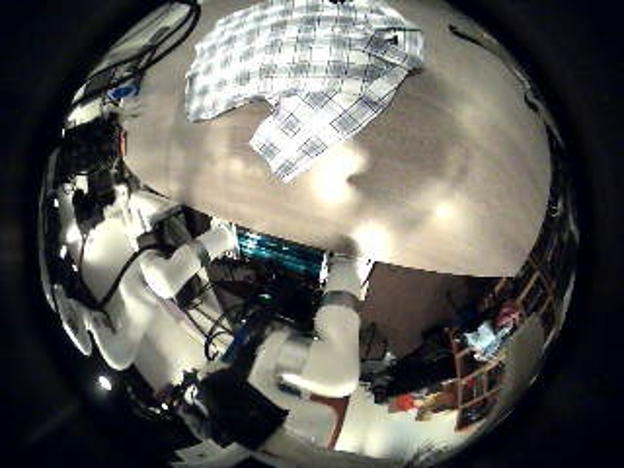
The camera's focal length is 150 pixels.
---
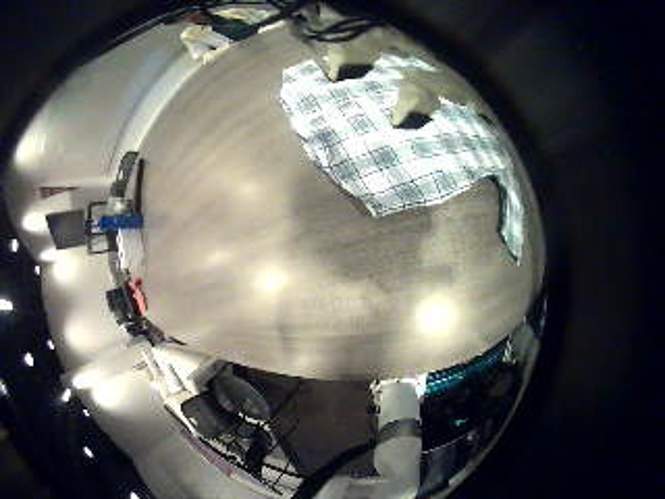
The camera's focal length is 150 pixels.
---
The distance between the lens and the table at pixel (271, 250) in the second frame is 0.274 metres.
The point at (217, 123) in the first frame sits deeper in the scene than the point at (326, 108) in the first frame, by 0.067 metres.
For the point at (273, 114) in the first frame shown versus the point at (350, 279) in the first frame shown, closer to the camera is the point at (273, 114) in the first frame shown.
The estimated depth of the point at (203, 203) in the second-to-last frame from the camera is 0.383 metres.
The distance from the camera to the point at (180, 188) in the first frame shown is 0.395 metres.
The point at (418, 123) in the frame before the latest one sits 0.165 metres from the camera.
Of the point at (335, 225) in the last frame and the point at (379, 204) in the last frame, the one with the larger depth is the point at (335, 225) in the last frame.
